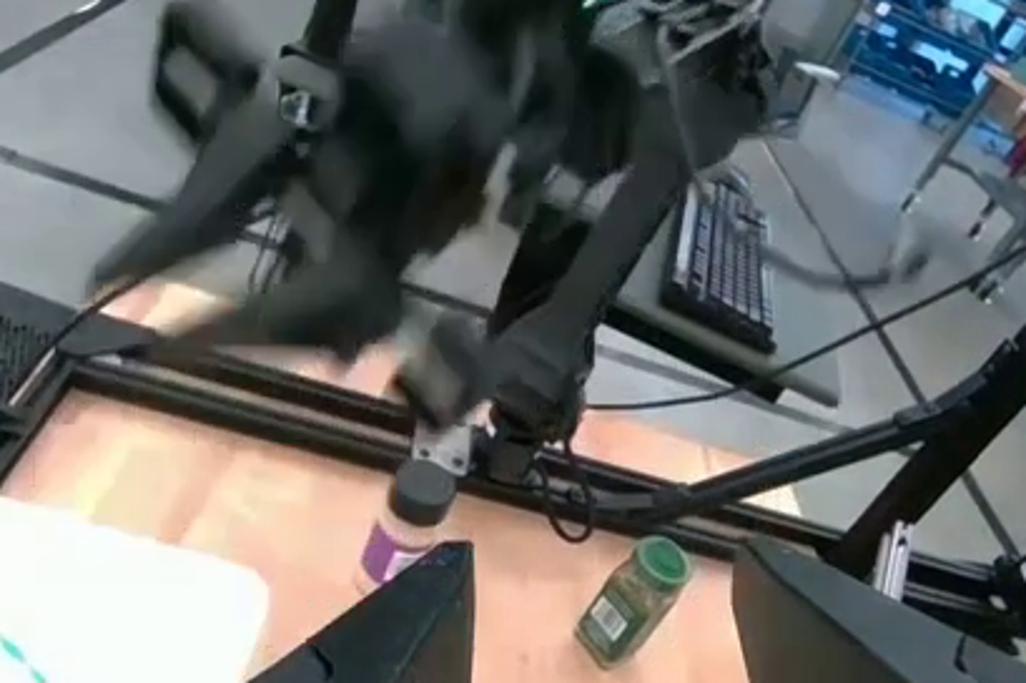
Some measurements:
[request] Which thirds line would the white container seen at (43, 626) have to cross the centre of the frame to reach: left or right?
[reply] right
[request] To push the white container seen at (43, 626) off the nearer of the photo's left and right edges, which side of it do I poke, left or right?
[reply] right
